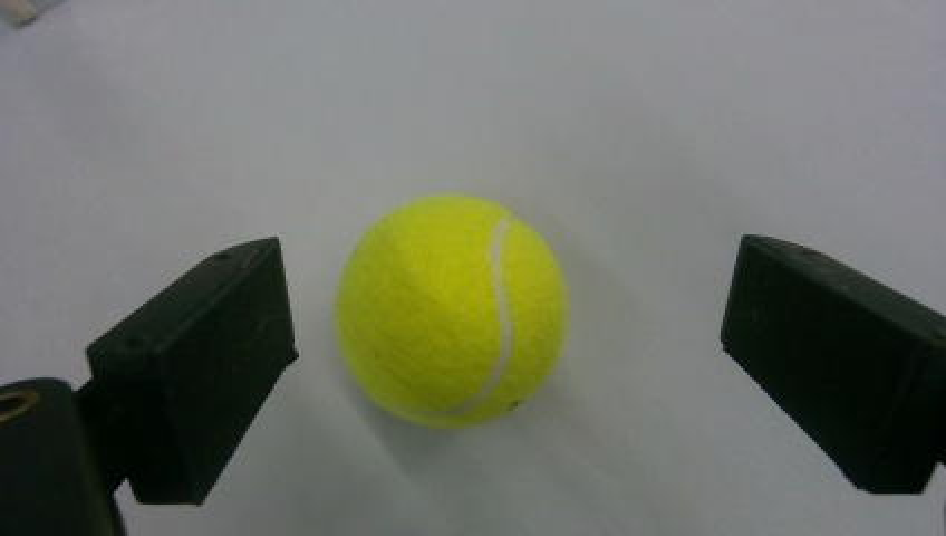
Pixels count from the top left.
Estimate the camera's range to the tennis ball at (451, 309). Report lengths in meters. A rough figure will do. 0.11 meters.
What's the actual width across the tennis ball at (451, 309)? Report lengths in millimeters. 61 millimeters or so.
